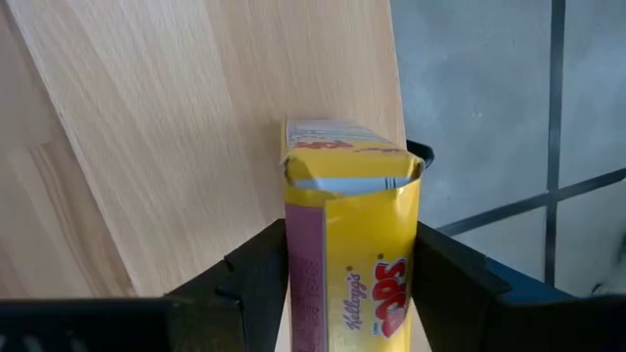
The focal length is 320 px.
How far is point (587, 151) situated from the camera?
5.240 ft

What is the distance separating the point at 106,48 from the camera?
16.3 centimetres

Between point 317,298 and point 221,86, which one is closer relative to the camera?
point 317,298

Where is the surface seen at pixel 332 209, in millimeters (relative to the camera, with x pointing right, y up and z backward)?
(3, -8, -79)

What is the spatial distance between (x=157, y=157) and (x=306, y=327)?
5.52 inches

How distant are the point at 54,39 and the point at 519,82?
1.631 m

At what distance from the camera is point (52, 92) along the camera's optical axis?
6.38 inches

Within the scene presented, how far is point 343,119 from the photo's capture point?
20.0cm

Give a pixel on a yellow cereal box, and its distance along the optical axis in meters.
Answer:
[353, 255], 0.083 meters

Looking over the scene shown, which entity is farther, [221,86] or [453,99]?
[453,99]

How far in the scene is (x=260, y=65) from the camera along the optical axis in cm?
18.4

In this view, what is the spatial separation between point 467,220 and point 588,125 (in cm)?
78.7

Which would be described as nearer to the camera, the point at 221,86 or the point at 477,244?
the point at 221,86

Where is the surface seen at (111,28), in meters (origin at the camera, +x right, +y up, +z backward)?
(-0.107, 0.076, -0.161)

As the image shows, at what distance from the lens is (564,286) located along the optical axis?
1.819 meters

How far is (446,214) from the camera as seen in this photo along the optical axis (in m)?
1.456

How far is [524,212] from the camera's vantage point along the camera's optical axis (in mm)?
1588

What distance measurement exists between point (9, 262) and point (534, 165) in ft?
5.981
